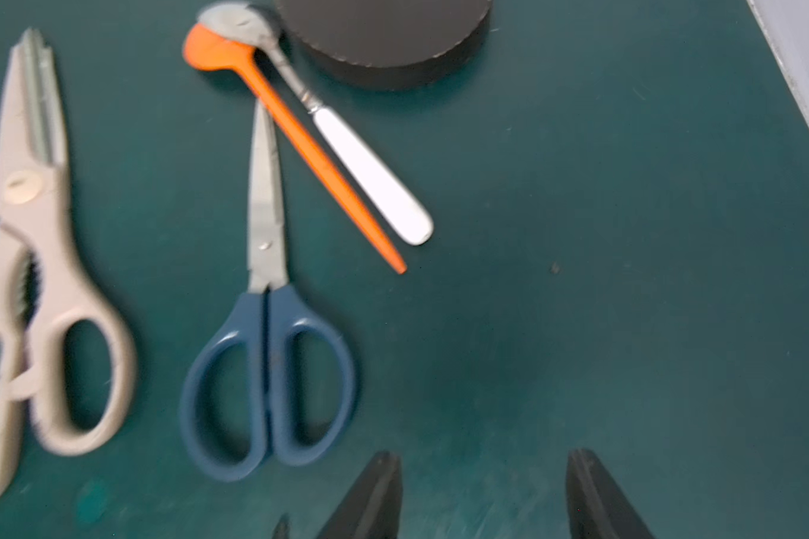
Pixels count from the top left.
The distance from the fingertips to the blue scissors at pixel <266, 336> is 129 millimetres.
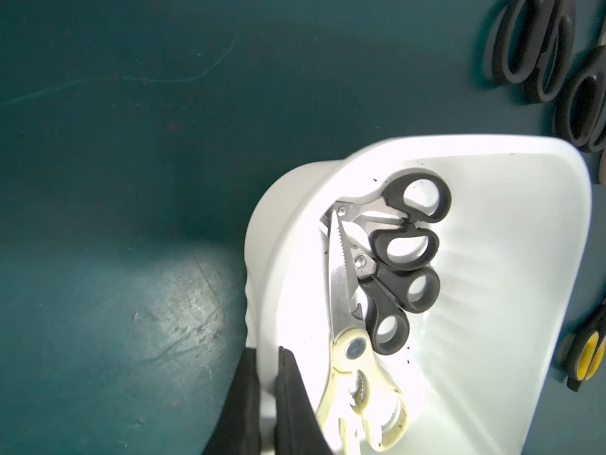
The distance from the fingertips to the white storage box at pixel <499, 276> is 145 millimetres.
